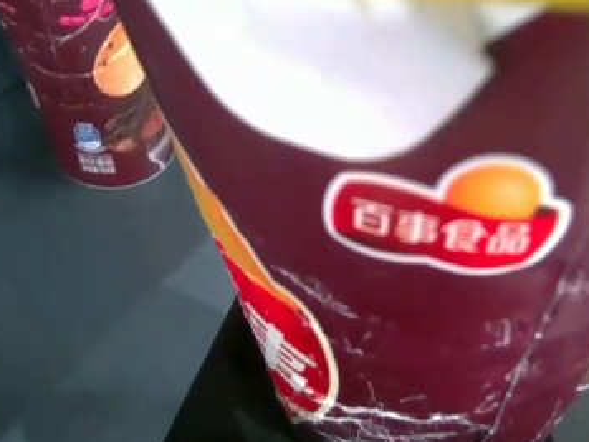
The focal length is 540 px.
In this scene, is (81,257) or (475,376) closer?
(475,376)

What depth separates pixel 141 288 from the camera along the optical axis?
0.930 feet

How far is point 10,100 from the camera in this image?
33.4 centimetres

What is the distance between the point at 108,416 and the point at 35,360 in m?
0.042

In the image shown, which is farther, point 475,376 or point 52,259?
point 52,259

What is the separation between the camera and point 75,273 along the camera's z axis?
0.282m

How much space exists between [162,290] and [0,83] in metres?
0.158

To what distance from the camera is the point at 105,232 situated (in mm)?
298

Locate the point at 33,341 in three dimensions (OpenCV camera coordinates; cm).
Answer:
(-11.8, 5.5, 25.9)

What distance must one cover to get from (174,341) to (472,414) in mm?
230

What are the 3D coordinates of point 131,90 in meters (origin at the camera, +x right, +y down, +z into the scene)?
(-0.075, -0.061, 0.267)

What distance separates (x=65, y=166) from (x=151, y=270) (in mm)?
75

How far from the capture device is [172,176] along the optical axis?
32.7cm

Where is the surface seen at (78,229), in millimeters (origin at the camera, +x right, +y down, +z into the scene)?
(-111, 5, 297)

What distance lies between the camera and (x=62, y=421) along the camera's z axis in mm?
242

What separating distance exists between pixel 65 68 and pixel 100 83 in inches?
0.60

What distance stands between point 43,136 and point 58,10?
11.9 centimetres

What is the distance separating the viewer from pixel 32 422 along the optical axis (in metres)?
0.240

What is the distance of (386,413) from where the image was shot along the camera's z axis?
59 millimetres

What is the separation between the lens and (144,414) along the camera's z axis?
0.248 m
